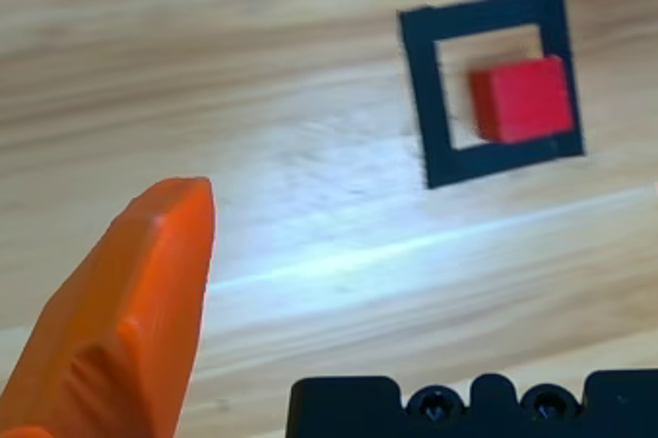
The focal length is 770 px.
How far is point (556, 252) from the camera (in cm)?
46.4
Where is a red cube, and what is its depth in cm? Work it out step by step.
Pixel: (523, 103)
Edges: (514, 62), (529, 140)
Size in pixels = √((529 − 514)² + (140 − 62)²) = 79 px
Real size ≈ 4.3 cm
Depth = focal length × real size ÷ size in pixels = 770 × 4.3 ÷ 79 = 41.9 cm
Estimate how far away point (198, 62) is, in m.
0.408
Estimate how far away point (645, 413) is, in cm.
8.0
